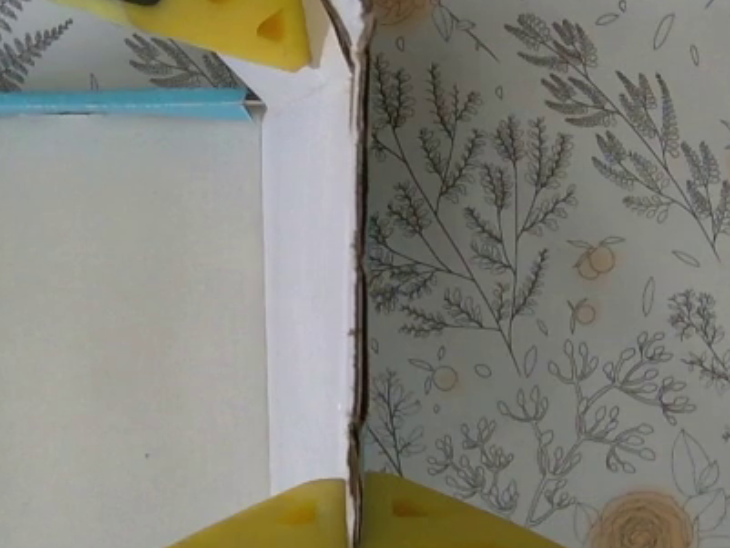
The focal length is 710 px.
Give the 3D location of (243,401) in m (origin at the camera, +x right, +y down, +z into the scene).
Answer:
(-0.044, 0.046, 0.259)

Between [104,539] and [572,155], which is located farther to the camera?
[104,539]

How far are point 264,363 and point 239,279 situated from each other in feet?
0.104

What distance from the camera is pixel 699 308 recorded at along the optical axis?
25.7cm

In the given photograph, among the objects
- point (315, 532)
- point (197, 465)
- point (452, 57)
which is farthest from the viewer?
point (197, 465)

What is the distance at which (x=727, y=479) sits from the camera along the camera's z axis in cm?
26.9

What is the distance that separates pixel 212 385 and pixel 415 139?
114 millimetres

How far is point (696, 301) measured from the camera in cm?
25.7

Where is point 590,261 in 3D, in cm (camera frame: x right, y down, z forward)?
(8.0, -0.5, 25.4)

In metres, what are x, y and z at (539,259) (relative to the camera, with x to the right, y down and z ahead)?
(0.061, -0.005, 0.253)

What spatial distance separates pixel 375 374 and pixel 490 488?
0.061m

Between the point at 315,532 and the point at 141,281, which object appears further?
the point at 141,281

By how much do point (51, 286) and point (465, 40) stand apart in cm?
16.8

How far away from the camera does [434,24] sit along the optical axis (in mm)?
239

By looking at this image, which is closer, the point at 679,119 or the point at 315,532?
the point at 315,532

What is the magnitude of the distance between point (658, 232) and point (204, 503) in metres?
0.191

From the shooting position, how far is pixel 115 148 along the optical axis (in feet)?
0.790

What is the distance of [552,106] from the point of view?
24.4 centimetres

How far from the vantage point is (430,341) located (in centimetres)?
25.8

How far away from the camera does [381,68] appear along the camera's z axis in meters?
0.239

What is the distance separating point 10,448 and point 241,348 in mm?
95

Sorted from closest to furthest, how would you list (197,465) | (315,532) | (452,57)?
(315,532)
(452,57)
(197,465)

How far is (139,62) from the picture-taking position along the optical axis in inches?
9.40
